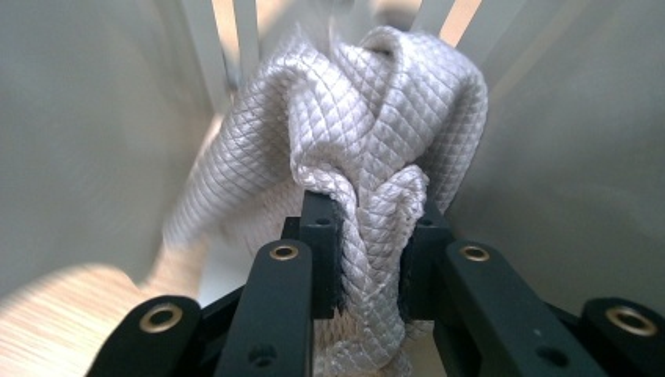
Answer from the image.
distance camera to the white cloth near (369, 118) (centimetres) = 8.7
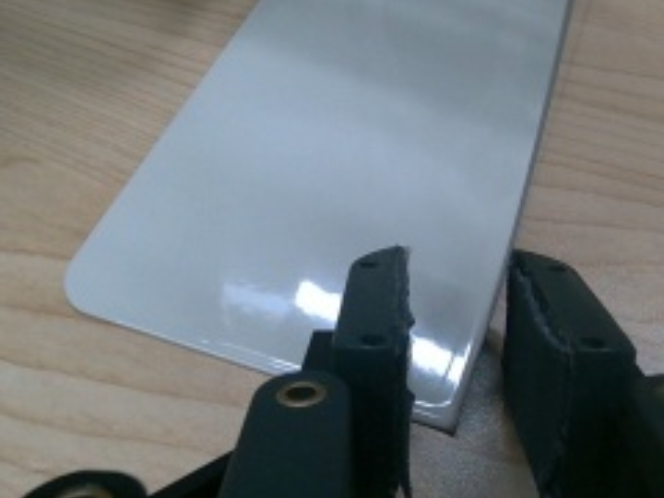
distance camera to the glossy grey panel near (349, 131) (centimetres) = 14.4
